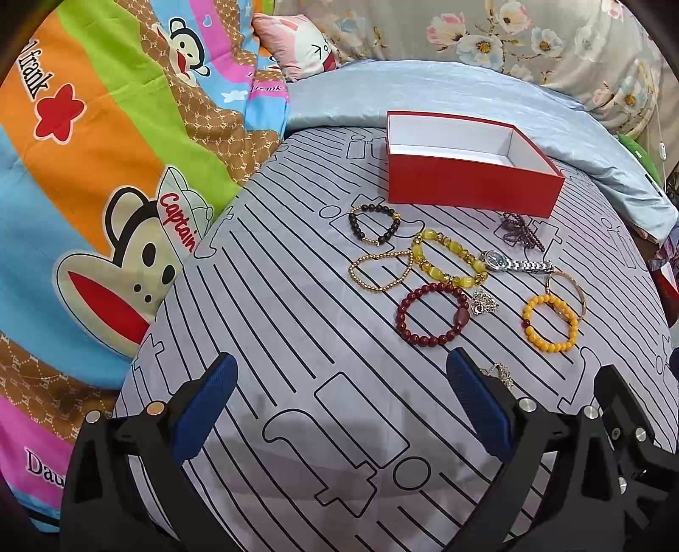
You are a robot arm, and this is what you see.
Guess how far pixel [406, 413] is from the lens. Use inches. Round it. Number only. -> 6
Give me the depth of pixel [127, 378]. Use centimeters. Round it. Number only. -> 19
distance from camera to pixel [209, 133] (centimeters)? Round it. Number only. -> 37
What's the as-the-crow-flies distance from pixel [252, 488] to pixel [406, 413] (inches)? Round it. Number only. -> 5
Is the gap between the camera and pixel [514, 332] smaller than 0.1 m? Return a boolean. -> false
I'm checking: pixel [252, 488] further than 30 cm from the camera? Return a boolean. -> false
